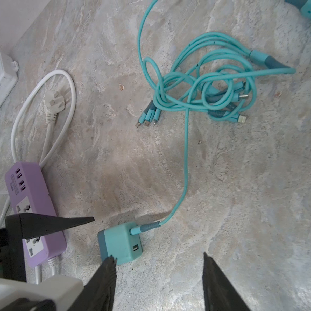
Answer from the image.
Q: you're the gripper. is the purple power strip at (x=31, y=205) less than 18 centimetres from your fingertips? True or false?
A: False.
